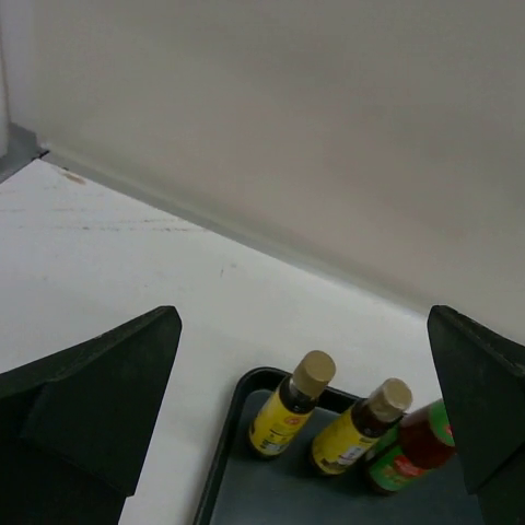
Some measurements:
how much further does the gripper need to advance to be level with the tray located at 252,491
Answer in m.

0.010 m

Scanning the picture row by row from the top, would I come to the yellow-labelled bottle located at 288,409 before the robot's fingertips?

No

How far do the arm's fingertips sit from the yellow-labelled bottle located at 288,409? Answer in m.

0.234 m

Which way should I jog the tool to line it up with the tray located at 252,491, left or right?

Left

